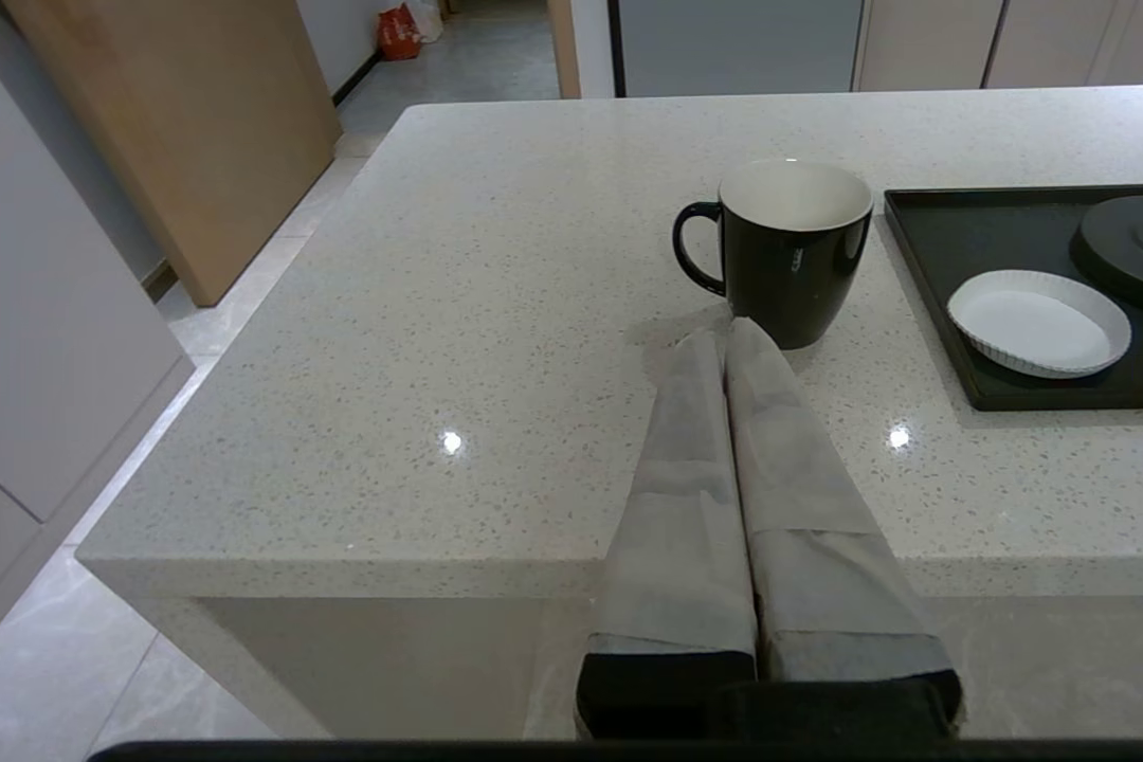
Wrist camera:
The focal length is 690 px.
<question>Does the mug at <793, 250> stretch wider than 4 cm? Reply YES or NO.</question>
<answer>YES</answer>
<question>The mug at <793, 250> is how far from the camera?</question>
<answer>about 38.2 cm</answer>
